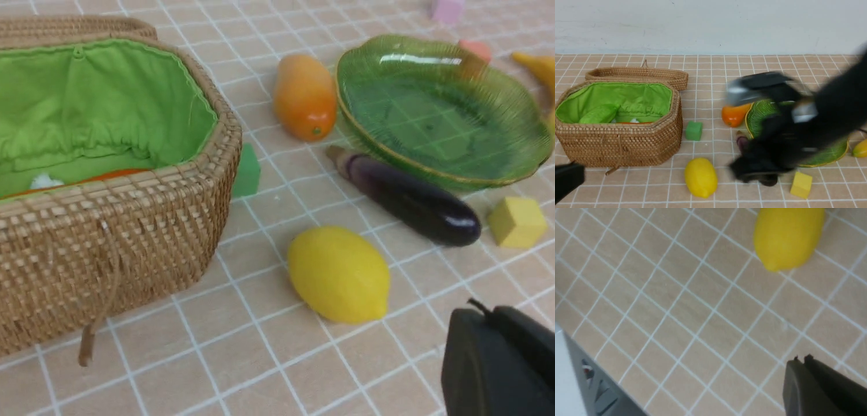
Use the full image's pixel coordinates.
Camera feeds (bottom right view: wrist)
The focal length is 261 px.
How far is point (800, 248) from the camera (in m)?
0.256
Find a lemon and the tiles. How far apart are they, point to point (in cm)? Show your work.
Lemon: at (787, 236), depth: about 25.2 cm
Tiles: at (683, 309), depth: about 34.1 cm
Difference in the image plane: about 12.5 cm
Depth difference = 34.1 - 25.2 = 8.9 cm
Total distance = sqrt(difference in the image plane^2 + depth difference^2) = sqrt(12.5^2 + 8.9^2) = 15.3 cm
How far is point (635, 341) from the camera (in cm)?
35.9
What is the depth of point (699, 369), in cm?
33.1
